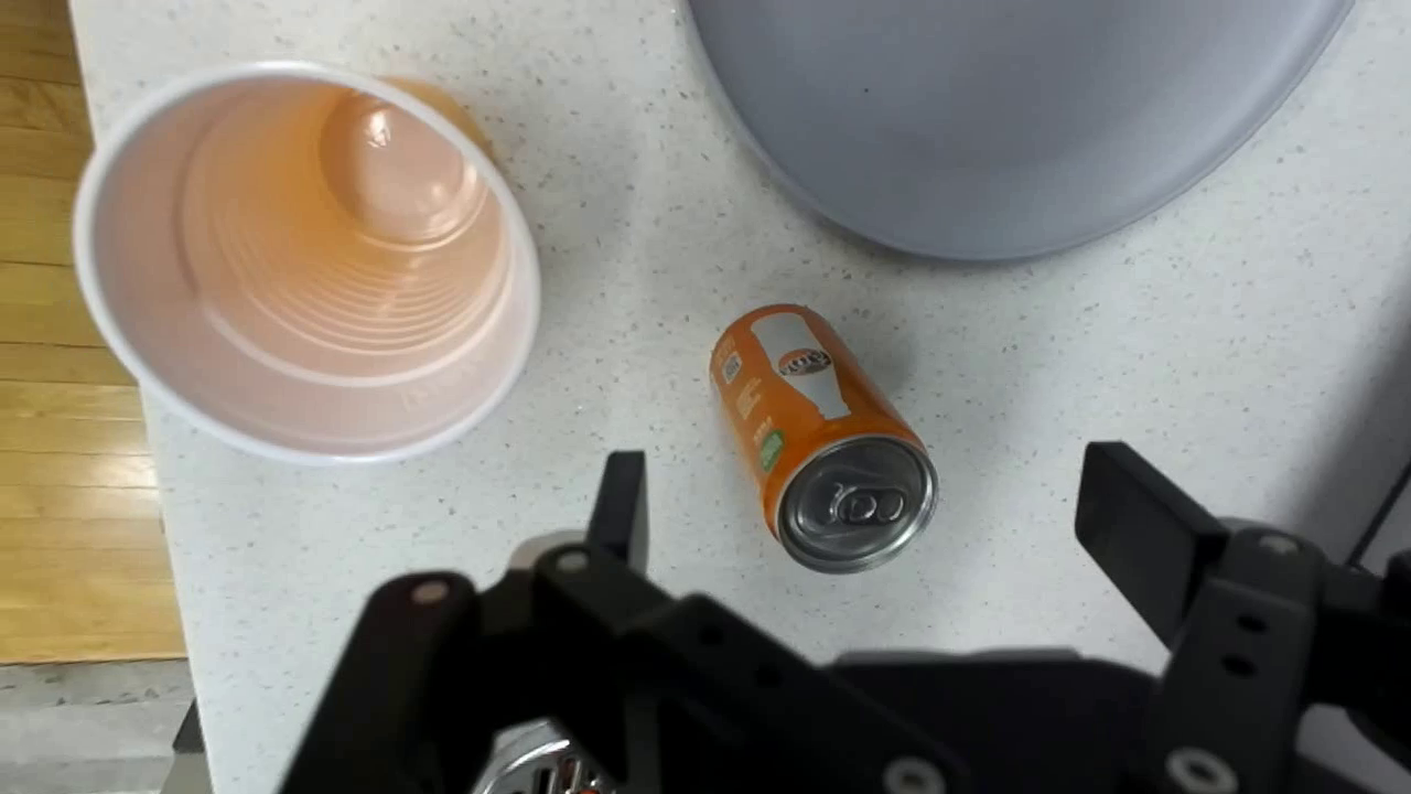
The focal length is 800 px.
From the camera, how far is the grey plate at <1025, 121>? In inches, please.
Estimated at 12.2 in.

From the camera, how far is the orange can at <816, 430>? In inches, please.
Estimated at 9.8 in.

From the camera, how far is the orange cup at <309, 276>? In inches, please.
Estimated at 9.5 in.

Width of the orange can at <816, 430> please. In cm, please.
Best guess: 5.0 cm.

